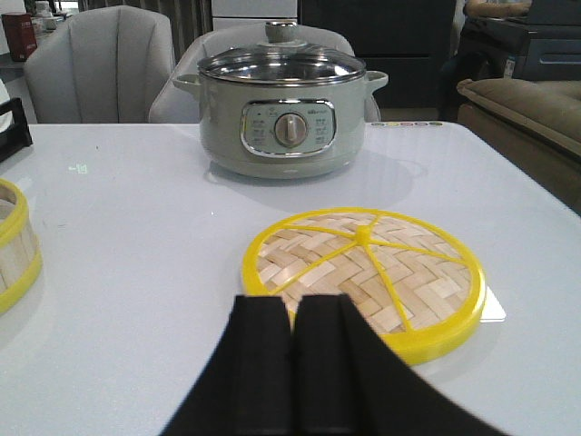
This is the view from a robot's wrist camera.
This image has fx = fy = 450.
- Depth to pixel (219, 273), please. [centimetres] Roughly is fine. Number only.
= 43
- What depth does the camera see the woven lid at (365, 273) at? [centimetres] Roughly is fine. Number only. Not visible? Then just say 'n/a'.
= 37
- Say the depth of pixel (535, 87). [centimetres] Roughly is fine. Number only.
= 141
